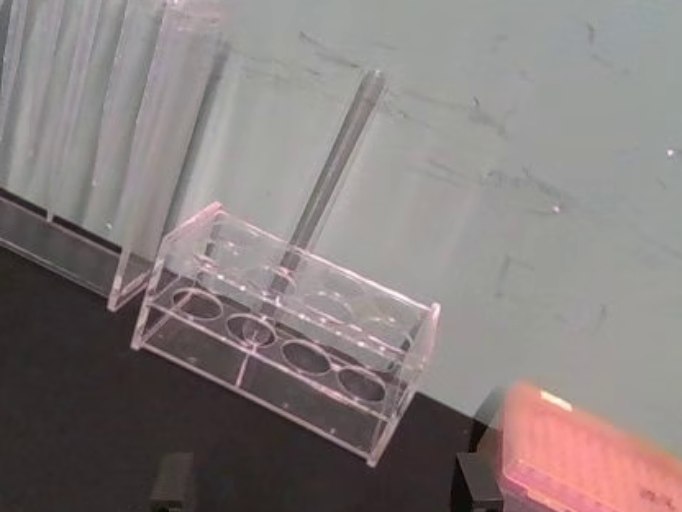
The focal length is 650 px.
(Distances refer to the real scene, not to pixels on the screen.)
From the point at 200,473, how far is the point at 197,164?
20.3cm

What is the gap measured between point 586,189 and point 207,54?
226mm

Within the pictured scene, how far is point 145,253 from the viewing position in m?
0.409

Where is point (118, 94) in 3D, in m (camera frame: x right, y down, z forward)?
(-0.144, -0.105, 0.411)

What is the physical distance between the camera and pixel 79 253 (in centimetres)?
41.8

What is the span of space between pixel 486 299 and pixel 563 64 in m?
0.143

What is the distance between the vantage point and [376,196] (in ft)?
1.317

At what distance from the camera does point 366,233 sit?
41.1 centimetres

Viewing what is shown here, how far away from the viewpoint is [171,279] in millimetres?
389

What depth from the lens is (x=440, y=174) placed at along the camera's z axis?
0.388 metres

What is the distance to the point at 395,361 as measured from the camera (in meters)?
0.411

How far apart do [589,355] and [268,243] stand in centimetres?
21.2

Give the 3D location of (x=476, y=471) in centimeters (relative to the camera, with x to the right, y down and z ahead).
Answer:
(3.3, 5.2, 15.8)

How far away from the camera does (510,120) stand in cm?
36.8

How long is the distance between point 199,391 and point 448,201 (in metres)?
0.183

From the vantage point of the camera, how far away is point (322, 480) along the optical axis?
33.1 centimetres

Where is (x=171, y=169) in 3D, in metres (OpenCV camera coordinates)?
(-0.110, -0.056, 0.411)

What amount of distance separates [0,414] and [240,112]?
0.222 m
